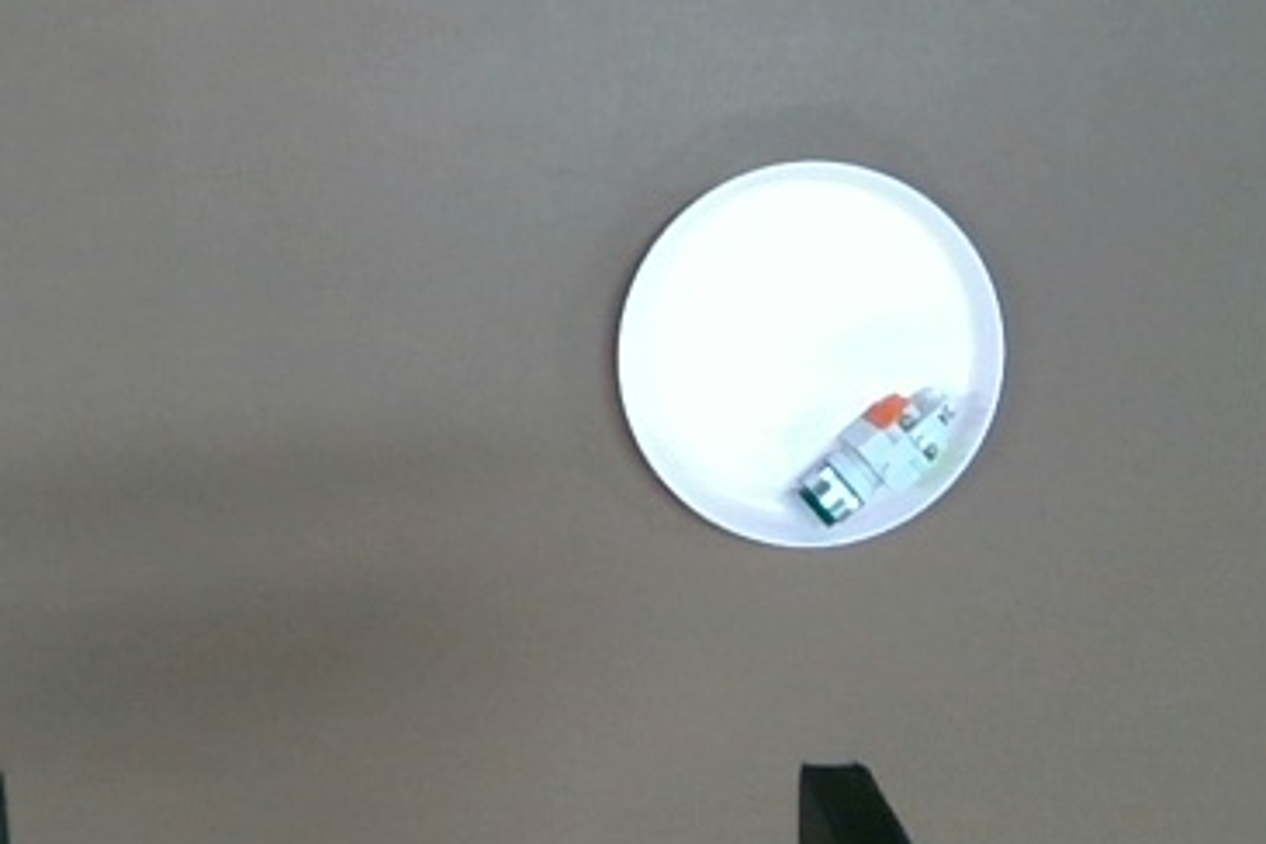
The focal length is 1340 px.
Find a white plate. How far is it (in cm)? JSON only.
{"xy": [762, 319], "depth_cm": 64.8}
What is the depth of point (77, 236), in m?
0.65
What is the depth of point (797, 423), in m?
0.65
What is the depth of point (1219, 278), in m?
0.65
